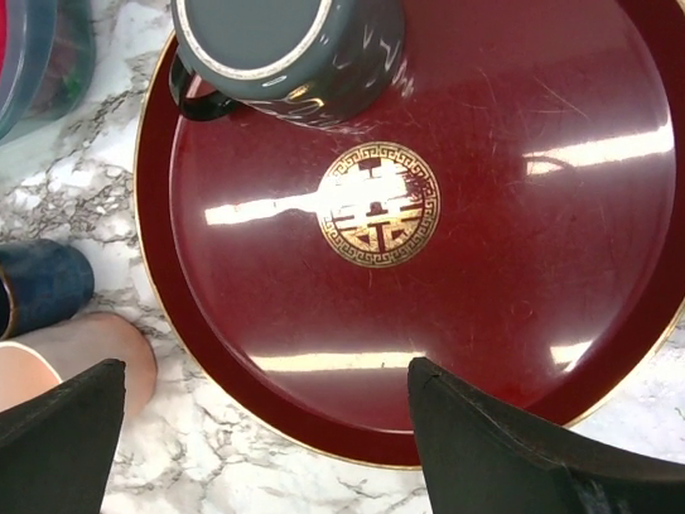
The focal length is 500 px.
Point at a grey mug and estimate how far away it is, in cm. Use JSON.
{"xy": [308, 62], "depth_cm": 19.3}
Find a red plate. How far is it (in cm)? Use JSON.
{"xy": [487, 226], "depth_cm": 26.1}
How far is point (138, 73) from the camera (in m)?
0.325
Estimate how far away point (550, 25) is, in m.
0.231
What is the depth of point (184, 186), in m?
0.324
